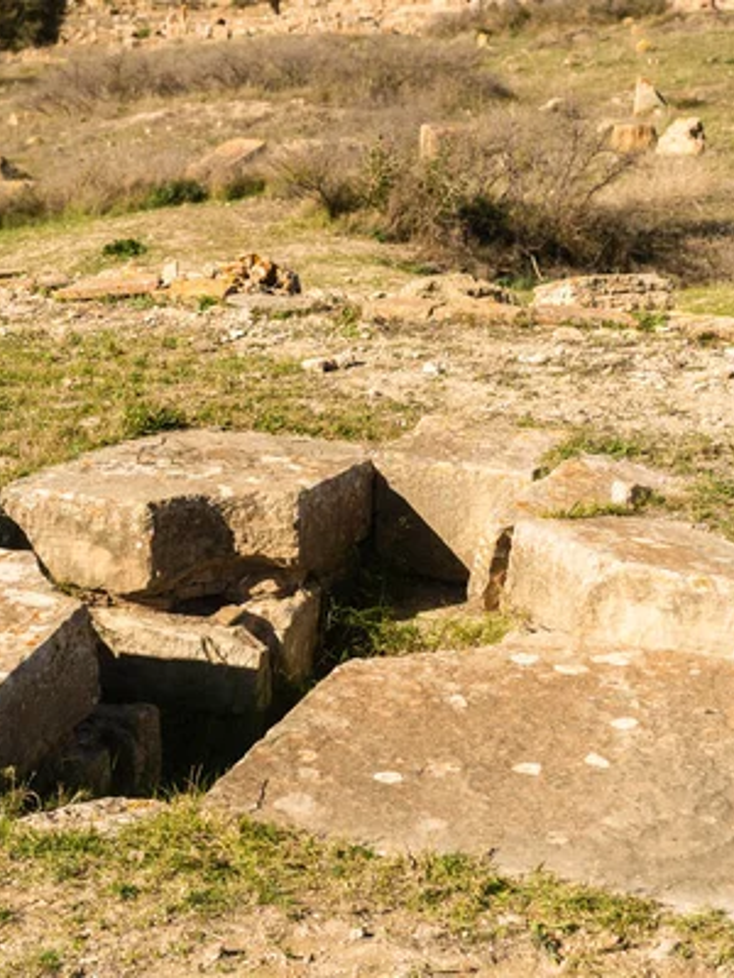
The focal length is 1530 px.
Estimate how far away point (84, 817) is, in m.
3.549
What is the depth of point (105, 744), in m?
4.277
